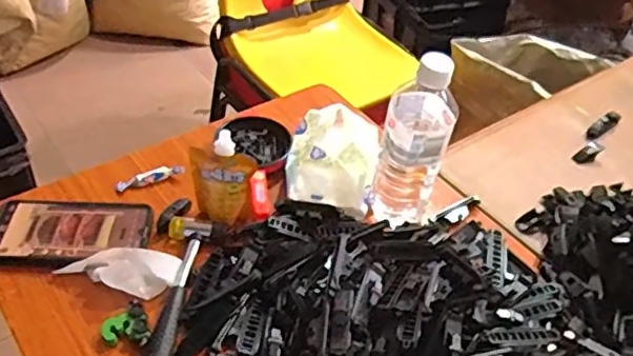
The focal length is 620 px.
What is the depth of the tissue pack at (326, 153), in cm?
74.6
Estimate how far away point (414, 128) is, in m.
0.62
